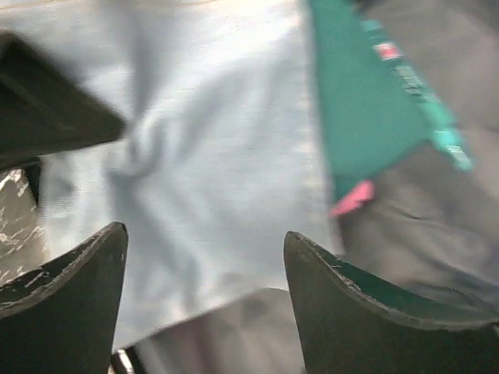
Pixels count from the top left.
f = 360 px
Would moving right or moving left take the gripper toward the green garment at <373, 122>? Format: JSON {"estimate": "right"}
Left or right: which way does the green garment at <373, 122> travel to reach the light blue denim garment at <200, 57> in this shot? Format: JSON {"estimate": "left"}
